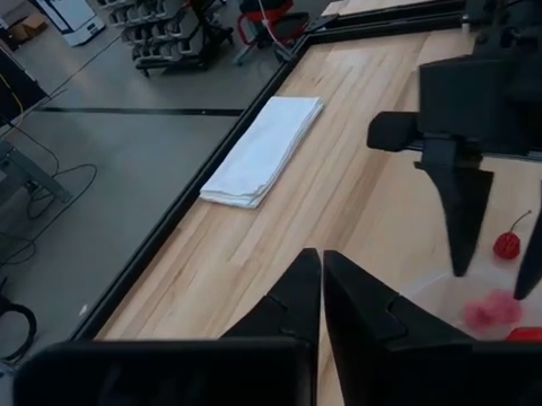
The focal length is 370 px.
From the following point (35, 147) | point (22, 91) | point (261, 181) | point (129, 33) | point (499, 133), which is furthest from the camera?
point (22, 91)

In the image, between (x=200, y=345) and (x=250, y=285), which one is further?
(x=250, y=285)

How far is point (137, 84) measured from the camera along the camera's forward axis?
375.9 cm

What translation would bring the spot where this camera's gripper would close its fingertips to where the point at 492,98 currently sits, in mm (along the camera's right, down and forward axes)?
(82, -66, 46)

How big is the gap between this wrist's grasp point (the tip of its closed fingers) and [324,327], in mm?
284

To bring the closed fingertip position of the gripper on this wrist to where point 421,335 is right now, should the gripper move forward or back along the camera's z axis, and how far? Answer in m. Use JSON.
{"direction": "back", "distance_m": 0.051}

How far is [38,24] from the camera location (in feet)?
17.870

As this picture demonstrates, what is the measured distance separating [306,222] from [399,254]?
126 millimetres

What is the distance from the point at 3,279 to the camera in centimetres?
240.8

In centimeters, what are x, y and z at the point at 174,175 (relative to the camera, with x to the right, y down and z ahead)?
(-62.4, -17.9, 240.5)

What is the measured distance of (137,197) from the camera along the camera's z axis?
2.407 metres

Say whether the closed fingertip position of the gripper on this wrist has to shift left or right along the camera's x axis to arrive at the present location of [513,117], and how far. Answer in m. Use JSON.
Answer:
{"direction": "right", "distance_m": 0.095}

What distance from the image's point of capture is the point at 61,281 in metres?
2.154

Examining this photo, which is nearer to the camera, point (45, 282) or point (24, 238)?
point (45, 282)

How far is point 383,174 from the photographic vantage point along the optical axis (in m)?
0.469

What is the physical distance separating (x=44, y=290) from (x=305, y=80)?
214.2 cm

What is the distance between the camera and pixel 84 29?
5.060m

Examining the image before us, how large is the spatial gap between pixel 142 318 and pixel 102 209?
2.228 m

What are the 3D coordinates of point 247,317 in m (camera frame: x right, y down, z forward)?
(-0.004, 0.021, 0.067)

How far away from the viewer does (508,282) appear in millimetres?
325

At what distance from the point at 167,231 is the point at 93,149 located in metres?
2.969

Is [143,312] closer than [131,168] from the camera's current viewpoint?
Yes

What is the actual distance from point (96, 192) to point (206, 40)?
162.4cm

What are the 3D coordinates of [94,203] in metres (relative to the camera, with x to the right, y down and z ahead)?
(-1.222, 0.005, 2.581)

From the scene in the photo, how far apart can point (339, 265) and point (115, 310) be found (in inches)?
19.27

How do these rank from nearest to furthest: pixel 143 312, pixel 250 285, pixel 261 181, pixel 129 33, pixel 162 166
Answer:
pixel 250 285 < pixel 143 312 < pixel 261 181 < pixel 162 166 < pixel 129 33

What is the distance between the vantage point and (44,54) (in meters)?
5.353
